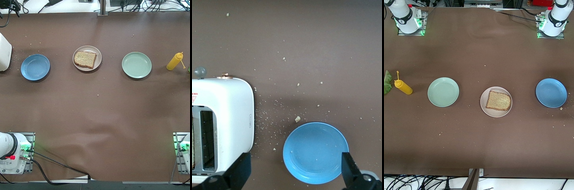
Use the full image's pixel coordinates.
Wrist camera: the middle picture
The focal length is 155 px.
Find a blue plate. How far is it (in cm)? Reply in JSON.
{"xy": [313, 153], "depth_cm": 47.9}
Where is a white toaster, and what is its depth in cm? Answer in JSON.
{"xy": [226, 115], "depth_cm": 31.1}
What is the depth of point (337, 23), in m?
0.433
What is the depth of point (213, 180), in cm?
10.1
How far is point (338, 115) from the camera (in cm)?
46.8
